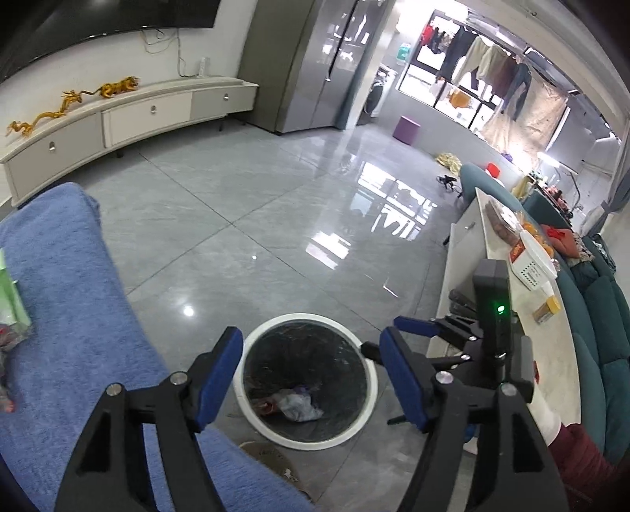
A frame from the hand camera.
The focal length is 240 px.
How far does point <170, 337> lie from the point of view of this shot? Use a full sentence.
Relative to the camera, point <170, 337> sits at a depth of 569 mm.
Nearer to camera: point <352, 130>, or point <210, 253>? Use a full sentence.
Looking at point <352, 130> and point <210, 253>, the camera sits closer to point <210, 253>.
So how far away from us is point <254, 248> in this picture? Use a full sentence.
In this image, the depth of point <254, 248> is roughly 876 mm.
